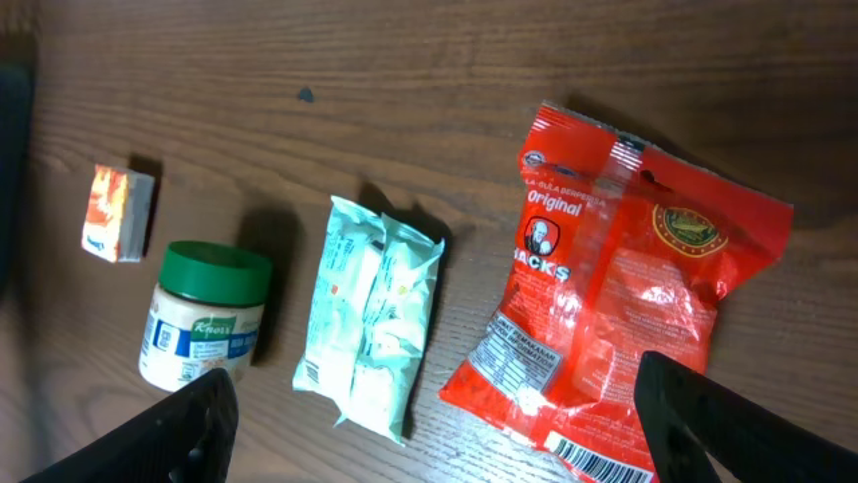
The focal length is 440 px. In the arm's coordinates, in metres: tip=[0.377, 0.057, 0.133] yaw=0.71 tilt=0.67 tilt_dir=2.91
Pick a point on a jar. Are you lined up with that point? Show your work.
Jar: pixel (209, 295)
Where the gripper would land, going straight down: (531, 340)
Offset right in the picture ≈ -0.182 m
Offset up in the picture ≈ 0.017 m
Picture right, in the arm's axes = (cos(yaw), sin(yaw)) = (cos(0.71), sin(0.71)) = (0.758, 0.652)
Picture up, in the arm's axes = (-sin(yaw), cos(yaw)) = (-0.652, 0.758)
Move = offset right × picture right + offset up × picture up = -0.182 × (0.758, 0.652) + 0.017 × (-0.652, 0.758) = (-0.149, -0.106) m
New position = tip + move = (0.377, 0.057) + (-0.149, -0.106) = (0.228, -0.049) m
Distance to move = √((-0.149)² + (-0.106)²) = 0.183 m
Lined up (within 0.02 m)? 0.183 ≥ 0.02, so no
